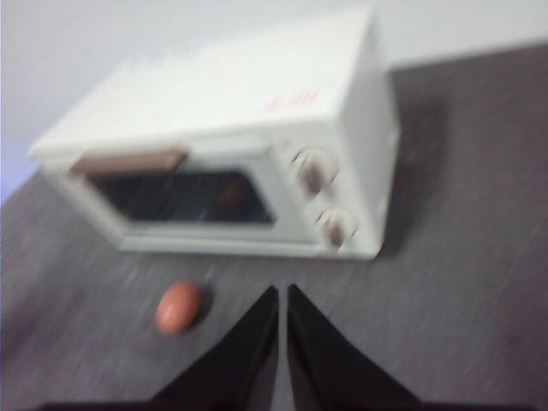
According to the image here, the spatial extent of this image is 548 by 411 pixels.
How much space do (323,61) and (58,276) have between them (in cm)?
49.9

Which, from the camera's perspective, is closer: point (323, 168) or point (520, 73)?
point (323, 168)

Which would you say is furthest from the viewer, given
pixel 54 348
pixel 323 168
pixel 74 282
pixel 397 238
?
pixel 74 282

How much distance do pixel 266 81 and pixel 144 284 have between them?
31.6 cm

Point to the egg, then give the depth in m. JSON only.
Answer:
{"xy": [178, 306], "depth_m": 0.418}

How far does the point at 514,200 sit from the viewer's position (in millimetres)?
414

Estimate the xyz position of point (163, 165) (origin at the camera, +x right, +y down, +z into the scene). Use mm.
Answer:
(-101, -34, 336)

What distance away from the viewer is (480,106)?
54.2 cm

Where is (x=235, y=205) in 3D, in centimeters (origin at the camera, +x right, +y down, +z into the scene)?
(-5.0, 0.1, 41.8)

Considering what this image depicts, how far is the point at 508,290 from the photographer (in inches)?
13.70

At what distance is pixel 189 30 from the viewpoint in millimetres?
750

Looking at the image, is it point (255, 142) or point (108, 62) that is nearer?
point (255, 142)

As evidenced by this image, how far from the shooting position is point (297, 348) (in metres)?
0.097

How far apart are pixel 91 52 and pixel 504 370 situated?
914mm

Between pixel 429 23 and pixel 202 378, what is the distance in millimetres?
706

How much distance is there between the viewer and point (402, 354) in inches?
13.34

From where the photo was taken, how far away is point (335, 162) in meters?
0.304

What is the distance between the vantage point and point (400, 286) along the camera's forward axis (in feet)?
1.265
